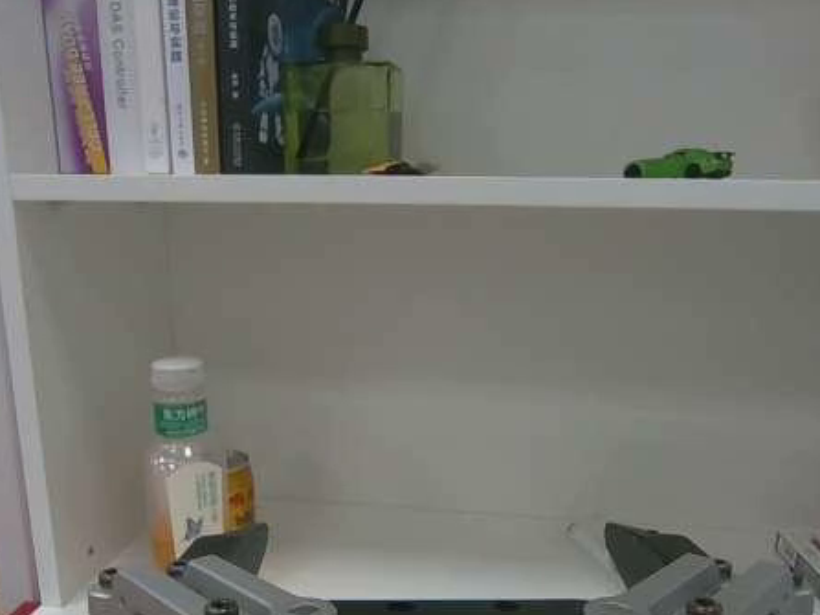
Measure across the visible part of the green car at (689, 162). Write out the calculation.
True span: about 7.6 cm
Edges: (630, 161), (732, 164)
Apparent span = sqrt((732 - 630)^2 + (164 - 161)^2) = 102 px
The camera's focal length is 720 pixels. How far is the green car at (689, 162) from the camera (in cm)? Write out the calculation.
Distance = focal length * true span / apparent span = 720 * 7.6 / 102 = 53.6 cm
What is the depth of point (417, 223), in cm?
70.8
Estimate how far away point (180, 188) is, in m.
0.492
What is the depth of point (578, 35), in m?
0.649
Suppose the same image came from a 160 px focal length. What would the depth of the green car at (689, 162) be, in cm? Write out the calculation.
Distance = focal length * true span / apparent span = 160 * 7.6 / 102 = 11.9 cm
